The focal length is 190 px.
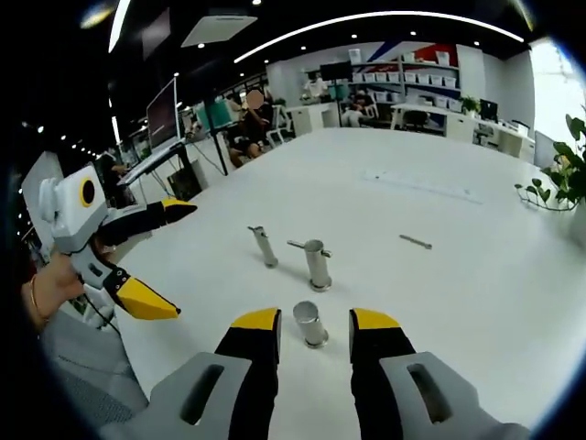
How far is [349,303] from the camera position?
0.20 meters

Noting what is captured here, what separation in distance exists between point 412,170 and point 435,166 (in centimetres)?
9.4

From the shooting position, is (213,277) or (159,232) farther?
(159,232)

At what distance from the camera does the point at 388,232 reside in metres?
0.28

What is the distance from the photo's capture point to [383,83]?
12.632 feet

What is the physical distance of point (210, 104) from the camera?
4.585ft

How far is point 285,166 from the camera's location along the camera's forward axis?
574mm

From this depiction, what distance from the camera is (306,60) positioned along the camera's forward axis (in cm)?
420.3

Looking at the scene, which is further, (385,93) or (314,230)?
(385,93)

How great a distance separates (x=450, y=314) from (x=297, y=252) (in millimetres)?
222

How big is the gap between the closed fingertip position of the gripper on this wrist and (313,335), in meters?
0.04

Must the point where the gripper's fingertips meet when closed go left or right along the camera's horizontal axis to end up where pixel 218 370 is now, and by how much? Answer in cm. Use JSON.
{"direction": "left", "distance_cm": 3.6}

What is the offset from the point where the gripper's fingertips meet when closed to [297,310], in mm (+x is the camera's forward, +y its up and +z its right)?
(10, -4, -11)

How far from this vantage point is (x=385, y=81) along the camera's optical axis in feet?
12.29

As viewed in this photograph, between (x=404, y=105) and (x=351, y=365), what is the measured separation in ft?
11.59

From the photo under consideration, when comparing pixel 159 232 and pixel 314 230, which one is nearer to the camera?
pixel 314 230

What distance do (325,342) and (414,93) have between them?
5.51 metres

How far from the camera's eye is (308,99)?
4386 millimetres

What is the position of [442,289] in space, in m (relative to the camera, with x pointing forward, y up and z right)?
(0.181, -0.079, 0.165)

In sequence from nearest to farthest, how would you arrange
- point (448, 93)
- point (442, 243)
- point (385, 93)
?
point (442, 243) < point (448, 93) < point (385, 93)

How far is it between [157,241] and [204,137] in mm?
1761

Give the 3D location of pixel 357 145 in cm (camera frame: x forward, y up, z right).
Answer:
(65.0, 28.5, 18.8)

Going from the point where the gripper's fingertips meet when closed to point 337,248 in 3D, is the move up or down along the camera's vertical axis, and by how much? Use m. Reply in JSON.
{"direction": "up", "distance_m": 0.026}

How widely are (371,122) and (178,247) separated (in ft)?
15.74

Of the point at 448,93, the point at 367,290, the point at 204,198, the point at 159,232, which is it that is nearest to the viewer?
the point at 367,290

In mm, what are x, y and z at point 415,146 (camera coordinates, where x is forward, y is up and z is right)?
(593, 285, 403)

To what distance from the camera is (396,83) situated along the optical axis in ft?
11.95
